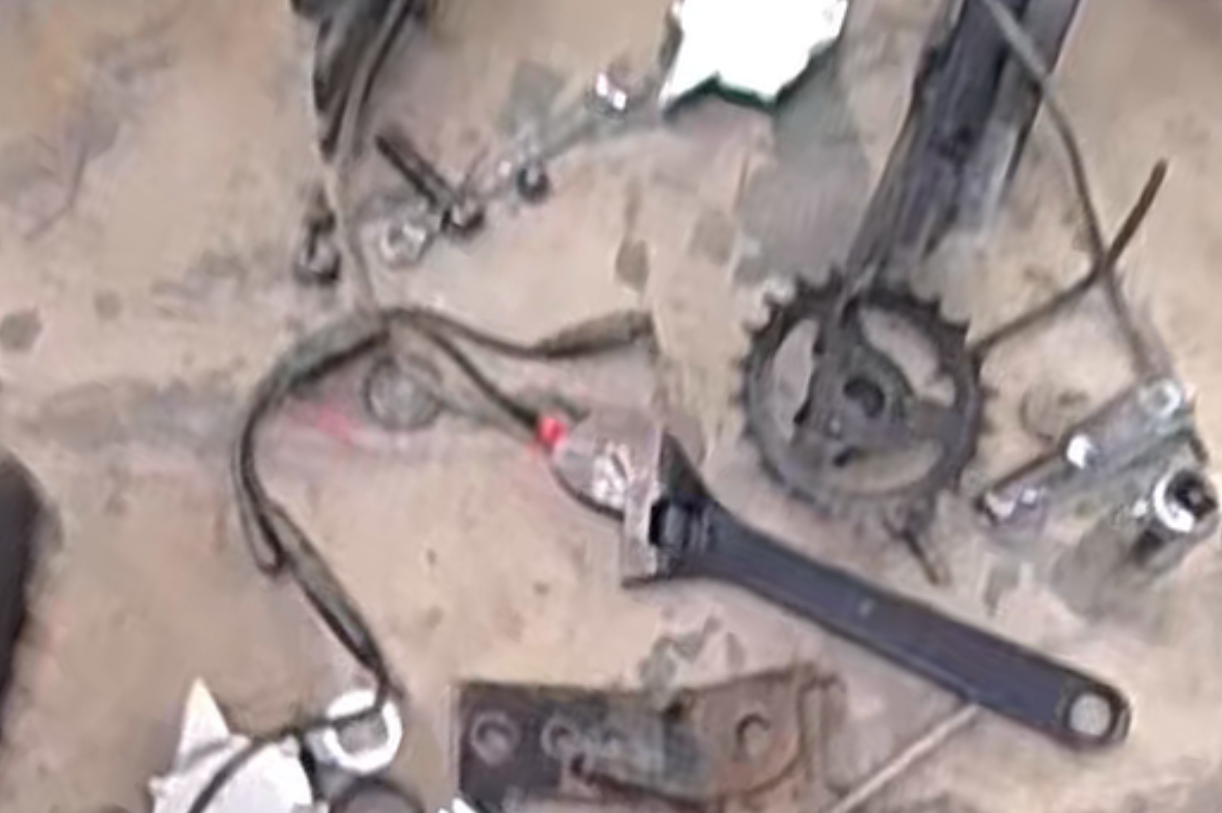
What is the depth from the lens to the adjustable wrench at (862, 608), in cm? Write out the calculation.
Edge pixels: (541, 424), (1115, 745)
Real size across the line of sight ≈ 21.2 cm
Size in pixels = √((1115 − 541)² + (745 − 424)²) = 658 px
Focal length ≈ 1810 px
Depth = focal length × real size ÷ size in pixels = 1810 × 21.2 ÷ 658 = 58.3 cm
